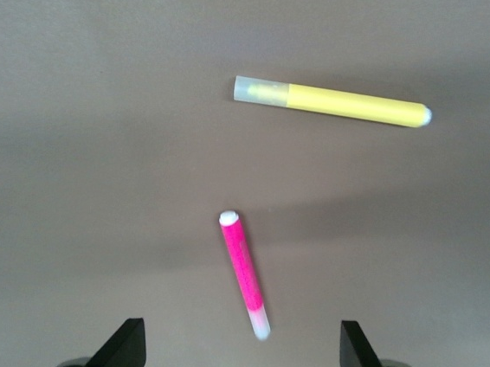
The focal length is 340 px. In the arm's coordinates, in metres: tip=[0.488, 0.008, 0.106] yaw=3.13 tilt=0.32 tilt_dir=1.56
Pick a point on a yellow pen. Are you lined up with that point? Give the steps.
Yellow pen: pixel (250, 89)
Where the gripper would land: (252, 221)
Gap right in the image: about 0.002 m
Gap up in the image: about 0.101 m
Image right, in the arm's axes = (cos(yaw), sin(yaw)) = (cos(3.13), sin(3.13)) = (-1.000, 0.012)
Image up, in the arm's axes = (-sin(yaw), cos(yaw)) = (-0.012, -1.000)
Move = gap right * image right + gap up * image up = 0.002 * (-1.000, 0.012) + 0.101 * (-0.012, -1.000) = (-0.003, -0.101) m
Goal = tip + move = (0.488, 0.008) + (-0.003, -0.101) = (0.485, -0.093) m
Length of the move = sqrt((-0.003)^2 + (-0.101)^2) = 0.101 m
Lined up (within 0.02 m)? 0.101 >= 0.02, so no
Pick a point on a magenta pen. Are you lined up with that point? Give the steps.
Magenta pen: pixel (230, 225)
Where the gripper would land: (252, 221)
Gap right in the image: about -0.016 m
Gap up in the image: about 0.003 m
Image right, in the arm's axes = (cos(yaw), sin(yaw)) = (cos(3.13), sin(3.13)) = (-1.000, 0.012)
Image up, in the arm's axes = (-sin(yaw), cos(yaw)) = (-0.012, -1.000)
Move = gap right * image right + gap up * image up = -0.016 * (-1.000, 0.012) + 0.003 * (-0.012, -1.000) = (0.016, -0.003) m
Goal = tip + move = (0.488, 0.008) + (0.016, -0.003) = (0.504, 0.005) m
Length of the move = sqrt(0.016^2 + (-0.003)^2) = 0.016 m
Lined up (within 0.02 m)? 0.016 < 0.02, so yes
